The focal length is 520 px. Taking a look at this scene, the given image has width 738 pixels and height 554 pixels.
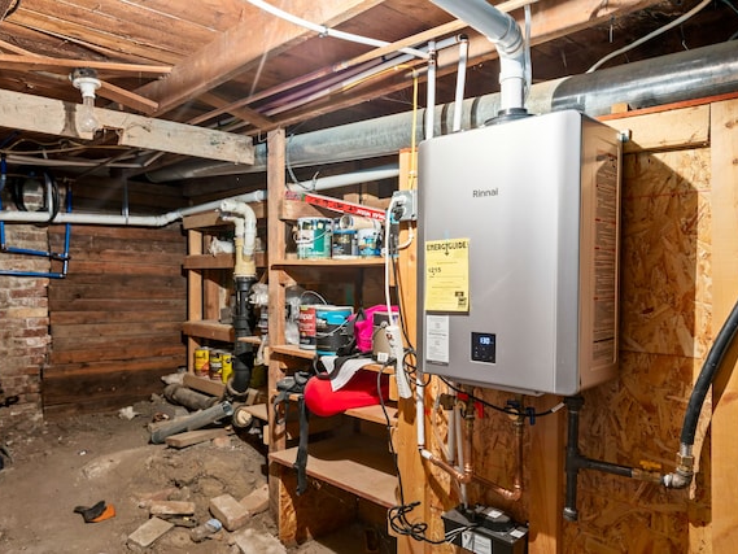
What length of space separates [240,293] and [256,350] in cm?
37

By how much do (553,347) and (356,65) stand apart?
1.22 m

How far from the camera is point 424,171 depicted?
1293 mm

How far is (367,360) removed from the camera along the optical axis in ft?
6.37

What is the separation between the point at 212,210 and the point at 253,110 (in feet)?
4.95

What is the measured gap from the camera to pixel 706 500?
121cm

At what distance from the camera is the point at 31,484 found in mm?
2797

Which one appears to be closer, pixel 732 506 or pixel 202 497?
pixel 732 506

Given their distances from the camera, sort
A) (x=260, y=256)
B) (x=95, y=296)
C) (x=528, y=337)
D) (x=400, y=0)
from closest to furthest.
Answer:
(x=528, y=337), (x=400, y=0), (x=260, y=256), (x=95, y=296)

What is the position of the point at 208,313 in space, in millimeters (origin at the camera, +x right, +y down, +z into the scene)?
(-1285, 290, 4093)

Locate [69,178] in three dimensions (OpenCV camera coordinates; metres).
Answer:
(-2.14, -0.70, 3.65)

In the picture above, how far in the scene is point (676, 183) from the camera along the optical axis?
1253mm

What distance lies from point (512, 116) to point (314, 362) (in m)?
1.29

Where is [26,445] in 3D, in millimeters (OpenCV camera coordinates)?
(-2187, 1077, 3251)

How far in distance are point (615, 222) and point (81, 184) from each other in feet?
12.3

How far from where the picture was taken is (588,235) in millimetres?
1122

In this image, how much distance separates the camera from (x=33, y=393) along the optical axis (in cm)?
354

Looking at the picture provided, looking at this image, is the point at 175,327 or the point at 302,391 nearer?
the point at 302,391

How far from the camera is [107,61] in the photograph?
1.88 meters

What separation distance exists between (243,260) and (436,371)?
2.02m

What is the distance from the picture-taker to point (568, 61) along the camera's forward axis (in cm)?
196

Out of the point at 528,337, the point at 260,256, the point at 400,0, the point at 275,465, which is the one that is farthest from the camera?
the point at 260,256

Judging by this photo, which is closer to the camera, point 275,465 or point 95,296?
point 275,465
